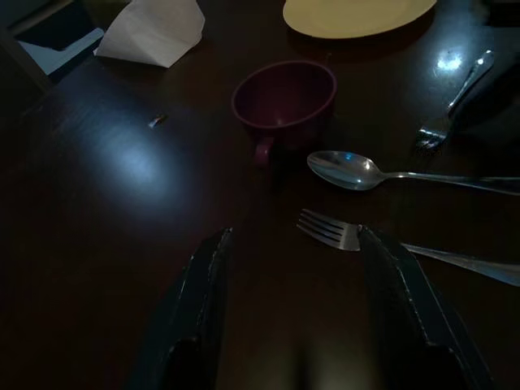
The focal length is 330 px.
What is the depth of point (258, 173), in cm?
30.9
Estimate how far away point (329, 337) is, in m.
0.21
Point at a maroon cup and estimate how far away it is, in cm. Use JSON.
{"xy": [282, 103], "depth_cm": 32.5}
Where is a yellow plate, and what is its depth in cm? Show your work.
Position in the image: (307, 22)
Edges: (284, 19), (413, 19)
Span in pixels = 413 - 284 = 129 px
True span: about 17.4 cm
Distance from the camera = focal length * true span / span in pixels = 330 * 17.4 / 129 = 44.5 cm
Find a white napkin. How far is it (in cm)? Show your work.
Position in the image: (152, 32)
Edges: (113, 22), (201, 37)
Span in pixels = sqrt((201 - 113)^2 + (37 - 22)^2) = 89 px
True span: about 13.0 cm
Distance from the camera = focal length * true span / span in pixels = 330 * 13.0 / 89 = 48.2 cm
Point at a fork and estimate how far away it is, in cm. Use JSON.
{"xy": [336, 233], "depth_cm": 25.0}
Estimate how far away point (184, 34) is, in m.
0.49
